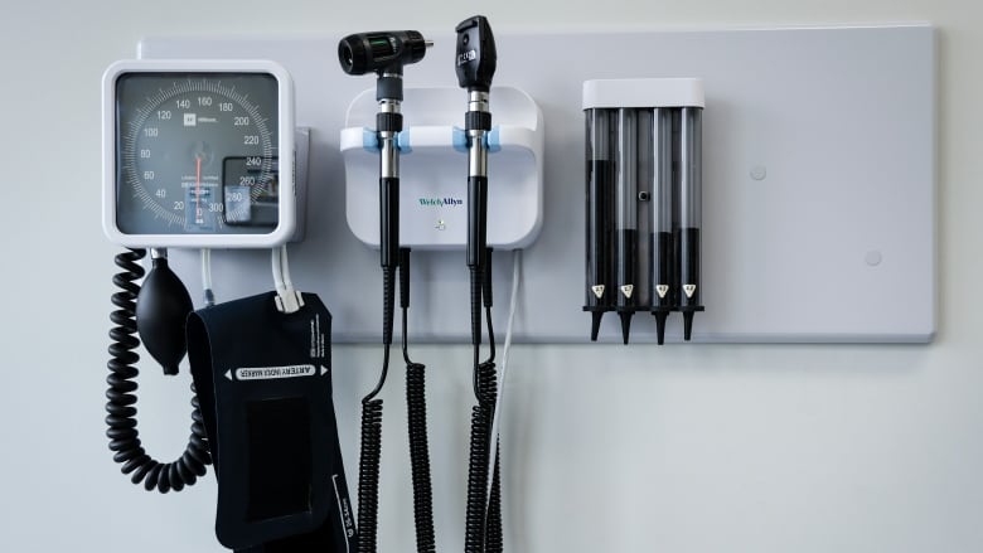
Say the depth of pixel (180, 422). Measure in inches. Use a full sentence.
Along the camera's viewing axis, pixel (180, 422) is 45.5 inches out.

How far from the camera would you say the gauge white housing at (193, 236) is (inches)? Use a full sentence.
The scene depth at the gauge white housing at (193, 236) is 41.2 inches.

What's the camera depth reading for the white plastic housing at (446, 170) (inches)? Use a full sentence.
Looking through the camera, the white plastic housing at (446, 170) is about 43.1 inches away.

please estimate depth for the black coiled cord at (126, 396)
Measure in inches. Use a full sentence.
The distance from the camera to the black coiled cord at (126, 396) is 43.2 inches.

